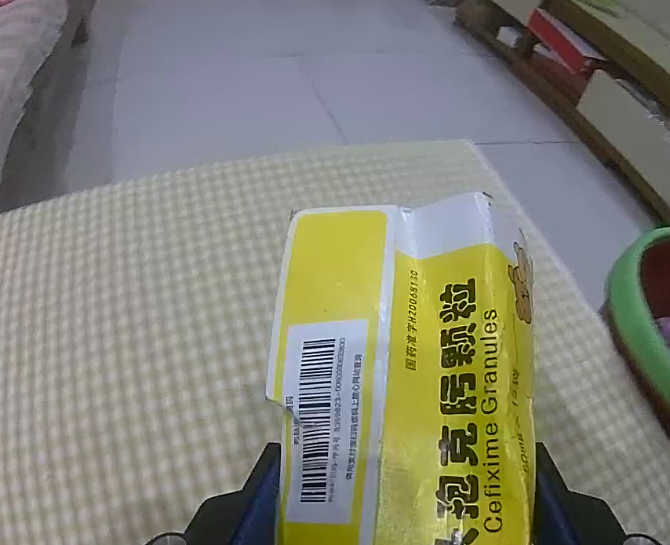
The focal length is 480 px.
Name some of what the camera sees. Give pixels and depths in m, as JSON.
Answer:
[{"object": "checked tablecloth", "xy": [92, 357], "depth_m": 0.258}, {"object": "green-rimmed bin", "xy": [641, 263], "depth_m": 0.337}, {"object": "yellow-and-white medicine box", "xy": [406, 436], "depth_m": 0.090}]

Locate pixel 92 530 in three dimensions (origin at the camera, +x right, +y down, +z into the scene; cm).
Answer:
(-12.8, 12.2, 19.6)

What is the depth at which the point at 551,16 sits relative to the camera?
134.5 centimetres

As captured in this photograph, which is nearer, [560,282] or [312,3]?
[560,282]

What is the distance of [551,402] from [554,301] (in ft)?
0.277

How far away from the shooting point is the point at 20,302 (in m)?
0.277

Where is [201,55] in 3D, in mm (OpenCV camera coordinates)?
(-466, -733, 1470)

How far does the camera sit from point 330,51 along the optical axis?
5.096 ft

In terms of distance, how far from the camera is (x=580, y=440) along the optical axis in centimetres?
25.3

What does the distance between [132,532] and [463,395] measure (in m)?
0.195

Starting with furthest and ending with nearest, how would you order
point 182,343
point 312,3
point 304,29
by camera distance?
point 312,3, point 304,29, point 182,343

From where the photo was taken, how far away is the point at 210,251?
1.048ft

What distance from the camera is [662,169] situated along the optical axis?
108.1 cm

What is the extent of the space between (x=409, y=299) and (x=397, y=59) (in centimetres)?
166.5

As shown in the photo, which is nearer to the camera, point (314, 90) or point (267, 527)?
point (267, 527)

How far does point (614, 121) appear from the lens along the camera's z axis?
3.956 ft

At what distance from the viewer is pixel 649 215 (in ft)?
3.886

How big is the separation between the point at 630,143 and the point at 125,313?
1378 millimetres
